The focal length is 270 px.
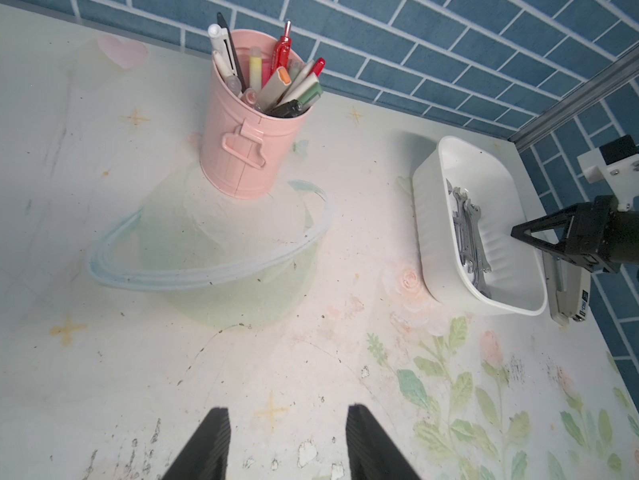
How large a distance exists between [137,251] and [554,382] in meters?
0.605

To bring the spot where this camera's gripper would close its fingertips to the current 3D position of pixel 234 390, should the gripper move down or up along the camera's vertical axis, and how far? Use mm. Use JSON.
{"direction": "down", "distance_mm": 74}

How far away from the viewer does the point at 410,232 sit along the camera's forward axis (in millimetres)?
422

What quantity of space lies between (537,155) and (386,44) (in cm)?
48.9

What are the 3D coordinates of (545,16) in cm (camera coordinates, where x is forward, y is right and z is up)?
(46.4, 33.3, 31.2)

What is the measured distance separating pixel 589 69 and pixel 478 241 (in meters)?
0.396

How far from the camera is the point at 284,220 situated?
32.5 centimetres

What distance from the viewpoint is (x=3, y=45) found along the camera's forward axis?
0.253 meters

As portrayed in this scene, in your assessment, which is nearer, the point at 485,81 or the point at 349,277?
the point at 349,277

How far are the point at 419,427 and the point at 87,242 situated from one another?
388mm

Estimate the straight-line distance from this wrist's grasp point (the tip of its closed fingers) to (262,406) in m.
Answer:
0.178

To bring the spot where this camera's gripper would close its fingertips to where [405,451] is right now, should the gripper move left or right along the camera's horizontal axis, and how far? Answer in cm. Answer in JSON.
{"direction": "right", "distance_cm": 10.2}

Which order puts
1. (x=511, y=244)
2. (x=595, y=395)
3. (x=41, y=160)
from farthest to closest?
(x=595, y=395) > (x=511, y=244) > (x=41, y=160)

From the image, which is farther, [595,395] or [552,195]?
[552,195]

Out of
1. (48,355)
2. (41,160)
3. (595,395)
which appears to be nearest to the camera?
(48,355)

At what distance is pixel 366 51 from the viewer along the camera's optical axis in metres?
0.441

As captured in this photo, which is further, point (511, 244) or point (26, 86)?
point (511, 244)

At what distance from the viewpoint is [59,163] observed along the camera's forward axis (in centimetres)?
23.5

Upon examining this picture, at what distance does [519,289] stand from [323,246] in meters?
0.292

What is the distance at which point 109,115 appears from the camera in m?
0.275

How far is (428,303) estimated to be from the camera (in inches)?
15.18

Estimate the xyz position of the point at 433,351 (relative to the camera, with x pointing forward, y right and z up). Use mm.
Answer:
(358, 143, -134)

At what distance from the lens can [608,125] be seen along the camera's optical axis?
23.93 inches

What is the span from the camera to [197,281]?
0.252 meters

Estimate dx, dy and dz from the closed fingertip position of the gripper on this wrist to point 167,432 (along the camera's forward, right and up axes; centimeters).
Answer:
(10.8, -11.3, -9.2)

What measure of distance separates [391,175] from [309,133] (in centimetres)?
14.9

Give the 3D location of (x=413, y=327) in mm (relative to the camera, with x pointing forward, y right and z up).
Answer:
(357, 119, -106)
